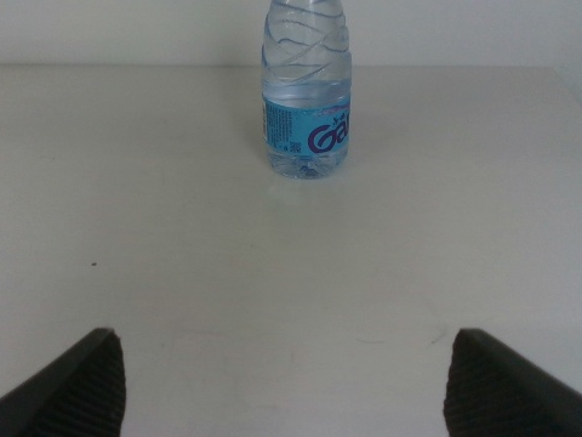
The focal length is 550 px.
what is distance of the point at (348, 170) to the camera
Give it in cm. Tell me briefly.
Answer:
The camera is 43.8 cm from the point at (348, 170).
Quick one: the point at (205, 120) or the point at (87, 340), which is farther out from the camera? Tell me briefly.
Answer:
Farther: the point at (205, 120)
please estimate depth for the point at (553, 265)
Give it in cm. Tell me briefly.
Answer:
Its depth is about 34.6 cm.
Could you tell me how far apart the point at (64, 340) and the point at (553, 265) really are (cm)? Tell me briefly.
Answer:
About 29.1 cm apart.
